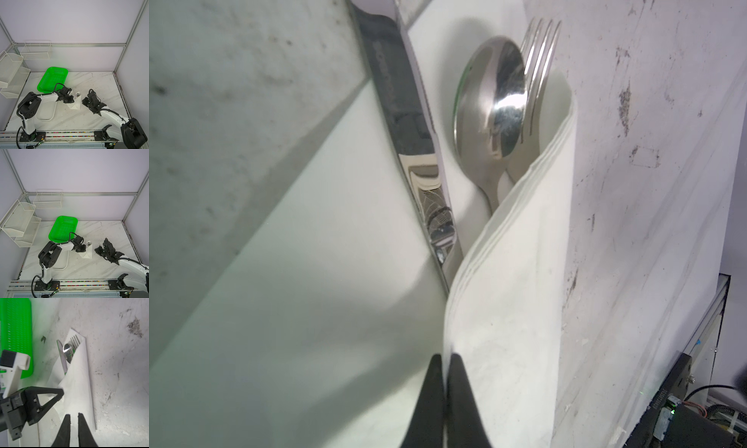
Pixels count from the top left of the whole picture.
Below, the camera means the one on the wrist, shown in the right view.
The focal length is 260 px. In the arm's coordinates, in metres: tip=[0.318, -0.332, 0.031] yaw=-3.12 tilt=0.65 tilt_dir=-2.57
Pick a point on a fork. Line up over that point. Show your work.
Fork: at (539, 51)
Spot straight below the gripper: (428, 352)
Error right in the image ≈ 0.045 m
Error up in the image ≈ 0.113 m
Image right, in the arm's axes = (cos(yaw), sin(yaw)) = (cos(-3.12), sin(-3.12)) = (-1.000, -0.022)
Image up, in the arm's axes = (-sin(yaw), cos(yaw)) = (0.022, -1.000)
Move = error right · image right + error up · image up = 0.045 · (-1.000, -0.022) + 0.113 · (0.022, -1.000) = (-0.043, -0.114) m
New position = tip + move = (0.318, -0.332) + (-0.043, -0.114) = (0.275, -0.446) m
Length of the move = √((-0.043)² + (-0.114)²) = 0.122 m
Lined up before the move (within 0.02 m)? 0.122 ≥ 0.02, so no
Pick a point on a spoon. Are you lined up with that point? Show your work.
Spoon: at (493, 106)
Spot straight below the gripper: (428, 352)
Error right in the image ≈ 0.017 m
Error up in the image ≈ 0.088 m
Image right, in the arm's axes = (cos(yaw), sin(yaw)) = (cos(-3.12), sin(-3.12)) = (-1.000, -0.022)
Image up, in the arm's axes = (-sin(yaw), cos(yaw)) = (0.022, -1.000)
Move = error right · image right + error up · image up = 0.017 · (-1.000, -0.022) + 0.088 · (0.022, -1.000) = (-0.015, -0.088) m
New position = tip + move = (0.318, -0.332) + (-0.015, -0.088) = (0.303, -0.420) m
Length of the move = √((-0.015)² + (-0.088)²) = 0.089 m
Lined up (within 0.02 m)? 0.089 ≥ 0.02, so no
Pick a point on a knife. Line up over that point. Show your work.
Knife: at (405, 118)
Spot straight below the gripper: (428, 352)
Error right in the image ≈ -0.011 m
Error up in the image ≈ 0.083 m
Image right, in the arm's axes = (cos(yaw), sin(yaw)) = (cos(-3.12), sin(-3.12)) = (-1.000, -0.022)
Image up, in the arm's axes = (-sin(yaw), cos(yaw)) = (0.022, -1.000)
Move = error right · image right + error up · image up = -0.011 · (-1.000, -0.022) + 0.083 · (0.022, -1.000) = (0.013, -0.083) m
New position = tip + move = (0.318, -0.332) + (0.013, -0.083) = (0.331, -0.415) m
Length of the move = √(0.013² + (-0.083)²) = 0.084 m
Lined up before the move (within 0.02 m)? 0.084 ≥ 0.02, so no
